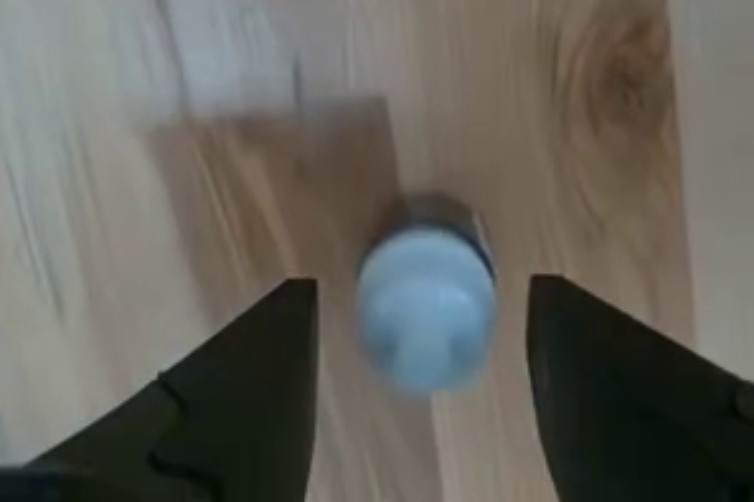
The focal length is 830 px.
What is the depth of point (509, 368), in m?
0.14
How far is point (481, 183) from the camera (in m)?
0.14
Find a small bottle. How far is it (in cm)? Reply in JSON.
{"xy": [425, 292], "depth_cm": 10.2}
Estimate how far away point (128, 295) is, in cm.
14.4
